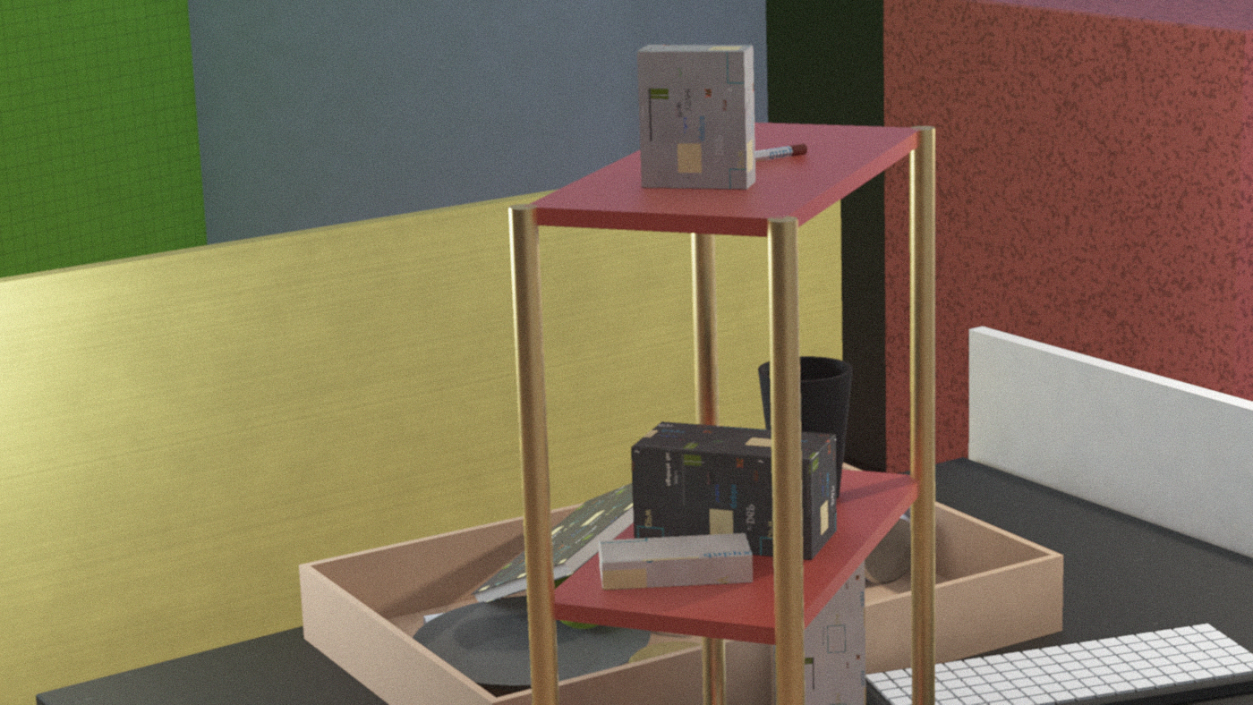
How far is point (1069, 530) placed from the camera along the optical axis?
2.531 meters

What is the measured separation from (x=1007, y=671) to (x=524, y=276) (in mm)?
793

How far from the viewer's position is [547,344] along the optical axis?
2.721 meters

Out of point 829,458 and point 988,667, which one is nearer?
point 829,458

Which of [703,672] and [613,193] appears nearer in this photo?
[613,193]

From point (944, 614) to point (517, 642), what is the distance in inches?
15.76

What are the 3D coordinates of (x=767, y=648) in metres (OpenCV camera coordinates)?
(0.122, 0.257, 2.087)

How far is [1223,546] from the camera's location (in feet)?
8.182

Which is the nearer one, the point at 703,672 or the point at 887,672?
the point at 703,672

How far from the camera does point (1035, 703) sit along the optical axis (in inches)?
81.29

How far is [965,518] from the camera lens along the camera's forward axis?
2.354 meters

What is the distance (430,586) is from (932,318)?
75.0 centimetres

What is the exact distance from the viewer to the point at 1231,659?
213.8 centimetres

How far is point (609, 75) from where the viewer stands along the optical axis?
18.016 ft

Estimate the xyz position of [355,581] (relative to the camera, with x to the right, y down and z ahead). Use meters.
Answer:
(-0.261, 0.220, 2.315)

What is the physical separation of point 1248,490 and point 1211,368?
3.166 ft

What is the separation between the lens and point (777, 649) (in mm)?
1536
